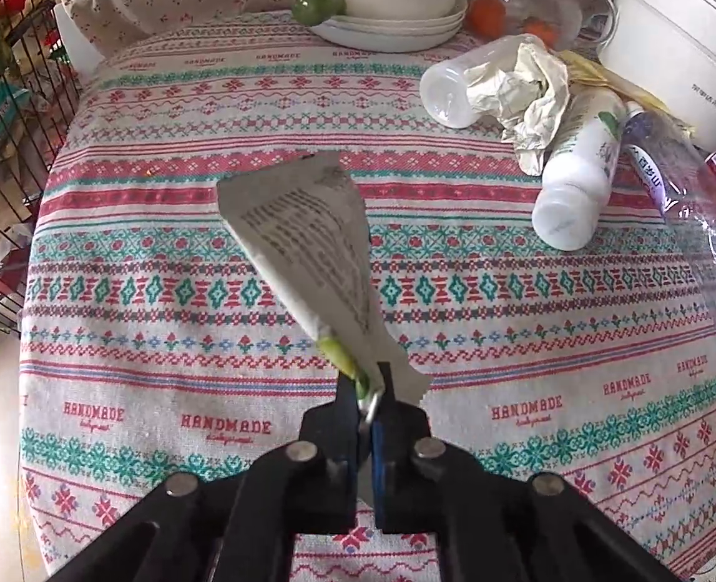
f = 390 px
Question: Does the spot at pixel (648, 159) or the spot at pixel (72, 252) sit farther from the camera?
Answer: The spot at pixel (648, 159)

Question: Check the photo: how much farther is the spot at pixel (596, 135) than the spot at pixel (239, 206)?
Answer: 0.118 meters

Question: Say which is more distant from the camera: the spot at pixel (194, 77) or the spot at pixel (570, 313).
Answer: The spot at pixel (194, 77)

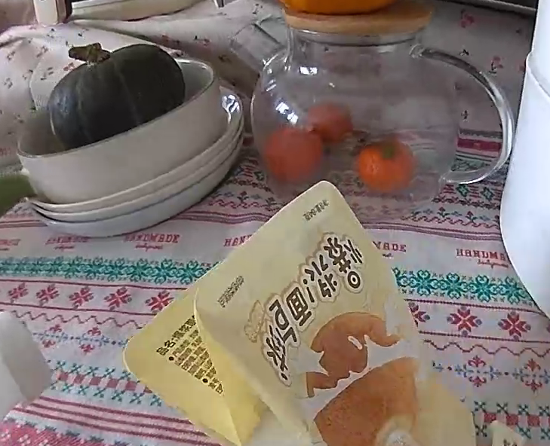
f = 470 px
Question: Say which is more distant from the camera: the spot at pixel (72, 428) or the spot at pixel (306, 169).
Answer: The spot at pixel (306, 169)

